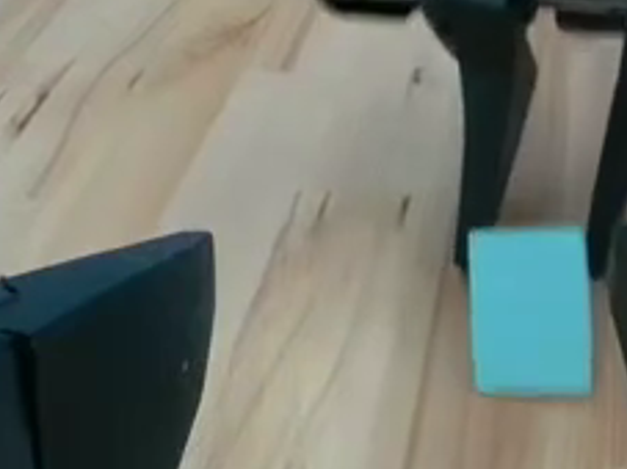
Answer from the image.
What's the grasp width for the turquoise block seen at (528,260)? 0.031 m
Give me the range from the camera to the turquoise block seen at (528,260). 0.237 m
